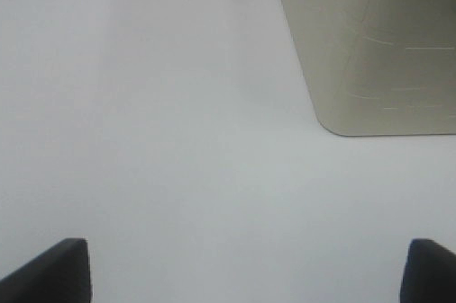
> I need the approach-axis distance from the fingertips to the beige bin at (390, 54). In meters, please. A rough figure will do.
I'd say 0.29 m.
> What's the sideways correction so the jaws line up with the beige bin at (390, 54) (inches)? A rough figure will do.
It's 5 in right.
